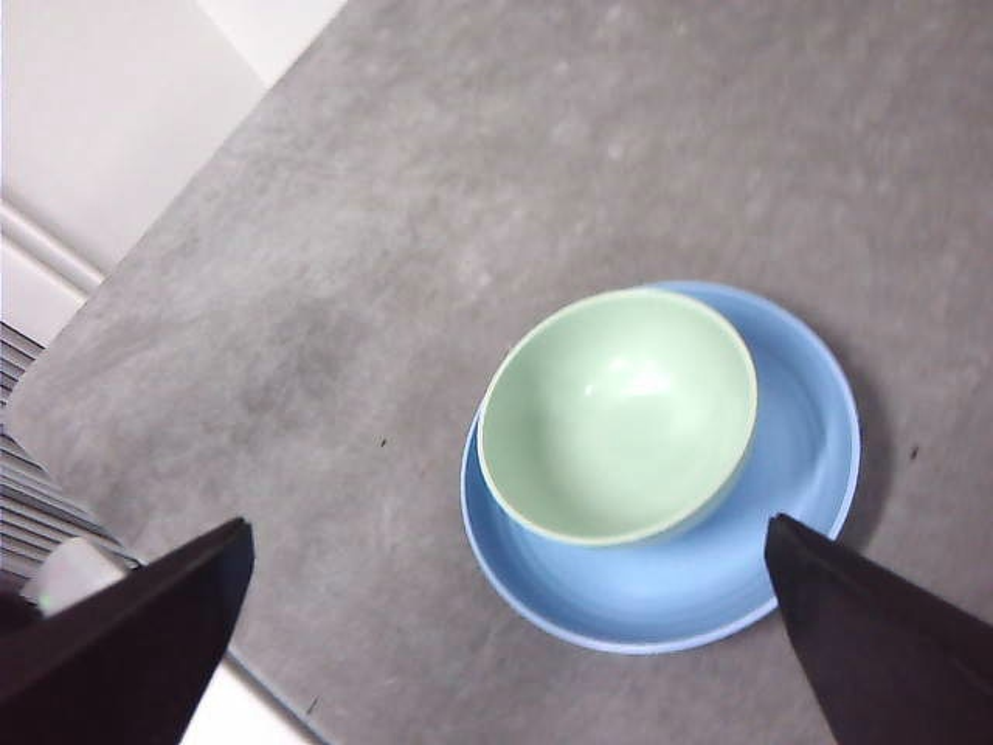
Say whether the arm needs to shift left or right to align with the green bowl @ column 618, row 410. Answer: I'd say right.
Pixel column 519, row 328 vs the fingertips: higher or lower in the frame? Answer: Pixel column 519, row 328 is higher in the frame.
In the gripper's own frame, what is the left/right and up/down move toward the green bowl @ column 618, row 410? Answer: To line the gripper up with the green bowl @ column 618, row 410 in its own frame, it should move 6.0 cm to the right and 8.9 cm down.
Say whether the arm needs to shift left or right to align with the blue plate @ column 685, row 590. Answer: I'd say right.
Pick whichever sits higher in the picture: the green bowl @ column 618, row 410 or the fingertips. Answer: The green bowl @ column 618, row 410 is higher in the picture.
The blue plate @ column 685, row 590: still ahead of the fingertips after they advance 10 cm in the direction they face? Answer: Yes.
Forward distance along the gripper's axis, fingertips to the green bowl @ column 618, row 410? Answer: Still 25.0 cm.
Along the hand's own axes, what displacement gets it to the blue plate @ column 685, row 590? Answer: The gripper should go 8.0 cm to the right, 14.0 cm down and 16.0 cm forward.
